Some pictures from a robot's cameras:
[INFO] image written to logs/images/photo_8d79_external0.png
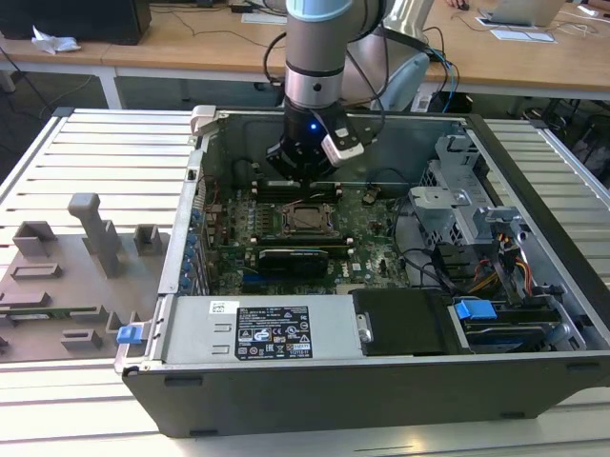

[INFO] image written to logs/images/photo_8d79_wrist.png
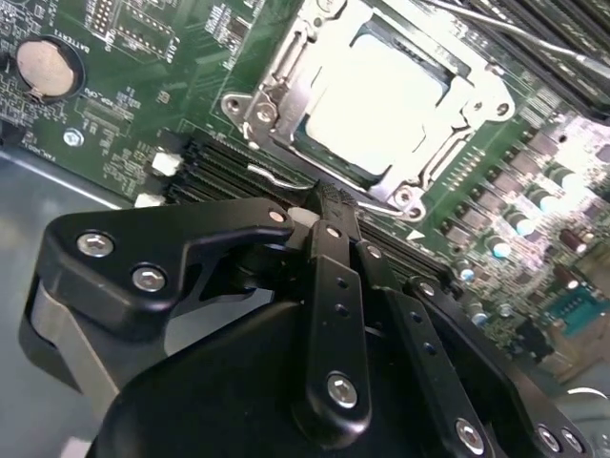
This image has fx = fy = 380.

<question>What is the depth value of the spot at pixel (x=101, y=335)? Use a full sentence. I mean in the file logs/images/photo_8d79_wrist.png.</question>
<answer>The spot at pixel (x=101, y=335) sits 6.6 centimetres from the camera.</answer>
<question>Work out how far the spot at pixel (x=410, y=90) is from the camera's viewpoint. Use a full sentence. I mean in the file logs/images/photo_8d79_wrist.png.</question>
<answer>From where the picture was taken, the spot at pixel (x=410, y=90) is about 14.2 centimetres away.</answer>
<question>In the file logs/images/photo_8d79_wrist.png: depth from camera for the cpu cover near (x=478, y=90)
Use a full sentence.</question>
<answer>The distance from the camera to the cpu cover near (x=478, y=90) is 14.7 centimetres.</answer>
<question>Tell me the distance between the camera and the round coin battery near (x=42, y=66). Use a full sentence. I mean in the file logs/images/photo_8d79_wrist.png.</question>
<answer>Measured from the camera, the round coin battery near (x=42, y=66) is 13.8 centimetres away.</answer>
